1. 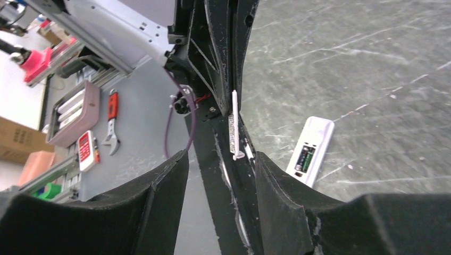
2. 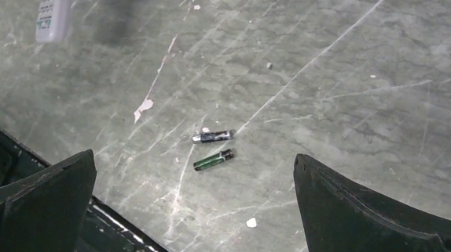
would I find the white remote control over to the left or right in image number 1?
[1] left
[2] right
[2] right
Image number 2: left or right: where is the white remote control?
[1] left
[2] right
[1] left
